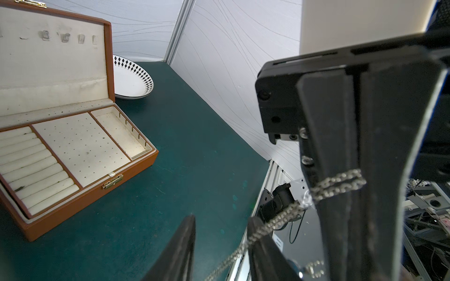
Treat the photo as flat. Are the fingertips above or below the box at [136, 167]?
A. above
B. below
B
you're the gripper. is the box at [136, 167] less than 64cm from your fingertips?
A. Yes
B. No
A
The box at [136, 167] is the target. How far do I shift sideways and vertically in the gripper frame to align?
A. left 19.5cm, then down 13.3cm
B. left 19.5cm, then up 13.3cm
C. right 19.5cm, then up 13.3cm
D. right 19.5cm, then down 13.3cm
A
